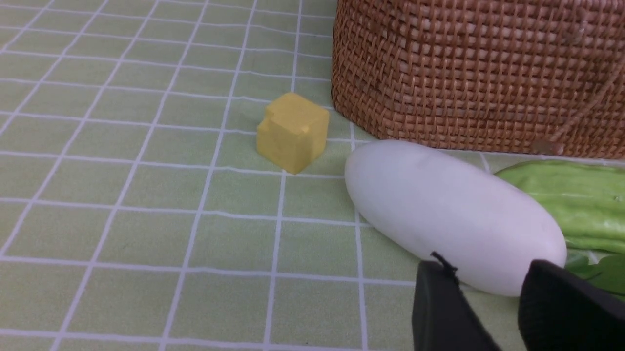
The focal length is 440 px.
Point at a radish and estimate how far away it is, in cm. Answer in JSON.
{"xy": [437, 204], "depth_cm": 21.5}
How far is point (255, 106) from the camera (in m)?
0.337
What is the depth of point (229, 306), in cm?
21.9
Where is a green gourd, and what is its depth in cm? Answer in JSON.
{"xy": [578, 189], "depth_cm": 23.6}
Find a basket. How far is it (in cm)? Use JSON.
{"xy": [487, 76], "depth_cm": 27.5}
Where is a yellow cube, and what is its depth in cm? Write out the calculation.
Position in the image: (291, 129)
Endpoints: (276, 164), (309, 101)
Apparent span = √((309 − 276)² + (164 − 101)²) = 71 px
Real span ≈ 4.6 cm
Distance = focal length × real span / apparent span = 440 × 4.6 / 71 = 28.5 cm
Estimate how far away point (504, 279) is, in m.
0.207
